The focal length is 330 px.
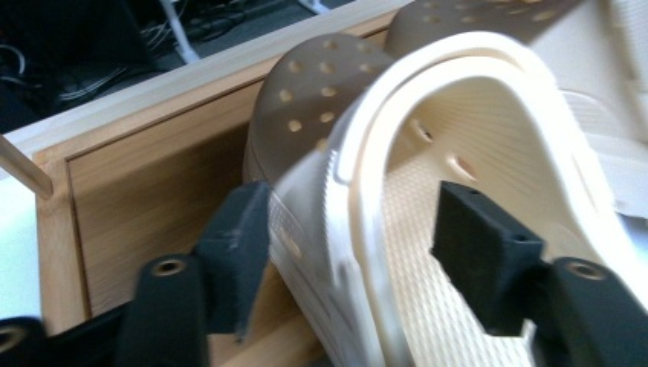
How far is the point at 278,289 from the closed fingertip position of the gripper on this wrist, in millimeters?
81

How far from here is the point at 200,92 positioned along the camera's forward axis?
27.9 centimetres

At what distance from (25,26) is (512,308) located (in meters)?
2.03

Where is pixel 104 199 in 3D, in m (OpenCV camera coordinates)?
(-0.143, 0.011, 0.216)

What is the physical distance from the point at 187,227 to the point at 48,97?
186.0cm

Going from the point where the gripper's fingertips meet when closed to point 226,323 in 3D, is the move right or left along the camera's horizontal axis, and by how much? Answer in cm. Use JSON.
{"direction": "left", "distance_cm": 3.2}

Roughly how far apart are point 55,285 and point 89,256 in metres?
0.02

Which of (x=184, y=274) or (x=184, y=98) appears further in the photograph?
(x=184, y=98)

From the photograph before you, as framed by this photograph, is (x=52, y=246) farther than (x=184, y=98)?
No

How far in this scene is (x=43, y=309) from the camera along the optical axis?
0.554ft

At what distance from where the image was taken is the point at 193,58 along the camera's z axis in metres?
1.78

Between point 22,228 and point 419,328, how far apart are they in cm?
24.6

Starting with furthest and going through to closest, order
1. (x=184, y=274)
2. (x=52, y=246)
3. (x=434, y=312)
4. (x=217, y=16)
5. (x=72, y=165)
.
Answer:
1. (x=217, y=16)
2. (x=72, y=165)
3. (x=52, y=246)
4. (x=434, y=312)
5. (x=184, y=274)

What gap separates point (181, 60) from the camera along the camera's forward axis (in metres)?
1.79

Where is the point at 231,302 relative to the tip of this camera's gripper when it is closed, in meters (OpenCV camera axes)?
(-0.031, 0.019, -0.040)

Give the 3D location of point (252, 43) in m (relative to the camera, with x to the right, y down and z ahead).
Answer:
(-0.077, -0.155, 0.368)

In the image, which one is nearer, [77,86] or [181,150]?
[181,150]

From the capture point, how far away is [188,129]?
0.826ft

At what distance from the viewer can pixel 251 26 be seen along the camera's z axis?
2.01 m

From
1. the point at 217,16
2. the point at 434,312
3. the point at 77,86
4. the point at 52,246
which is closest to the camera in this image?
the point at 434,312

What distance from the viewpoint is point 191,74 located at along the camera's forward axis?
33.5cm

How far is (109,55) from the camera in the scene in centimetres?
152.9

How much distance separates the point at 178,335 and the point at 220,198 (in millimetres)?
162

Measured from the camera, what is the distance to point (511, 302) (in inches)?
2.75

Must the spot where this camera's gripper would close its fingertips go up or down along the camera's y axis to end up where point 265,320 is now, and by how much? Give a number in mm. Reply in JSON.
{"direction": "down", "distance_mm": 60}

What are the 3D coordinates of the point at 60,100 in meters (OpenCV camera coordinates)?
(-1.306, -0.411, 1.635)

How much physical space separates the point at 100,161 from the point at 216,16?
2.23 m
